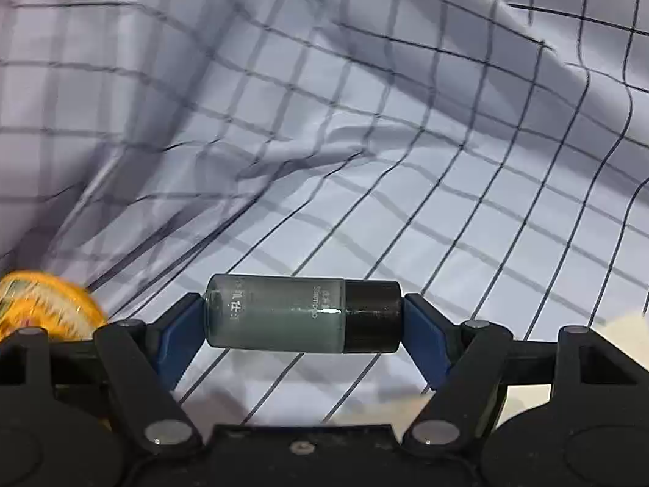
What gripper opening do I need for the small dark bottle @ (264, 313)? Around 2.1 cm, I'd say.
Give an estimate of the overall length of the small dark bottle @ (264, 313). close to 5.6 cm
